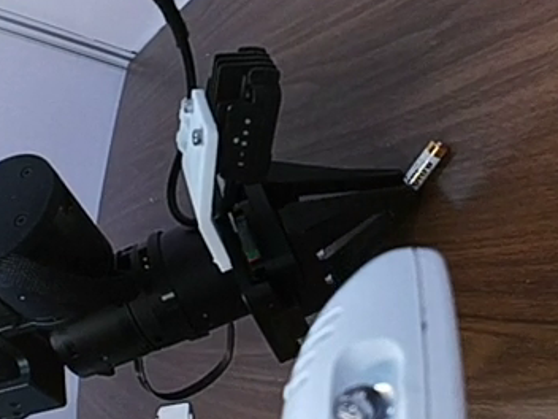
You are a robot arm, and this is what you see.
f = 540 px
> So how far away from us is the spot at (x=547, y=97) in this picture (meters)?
0.226 meters
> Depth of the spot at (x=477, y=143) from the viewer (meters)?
0.258 meters
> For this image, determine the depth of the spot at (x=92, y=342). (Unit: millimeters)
251 millimeters
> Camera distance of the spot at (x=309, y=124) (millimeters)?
392 millimeters
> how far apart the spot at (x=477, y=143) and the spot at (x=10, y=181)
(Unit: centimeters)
22.1 centimeters
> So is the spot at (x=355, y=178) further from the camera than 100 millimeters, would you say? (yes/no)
yes
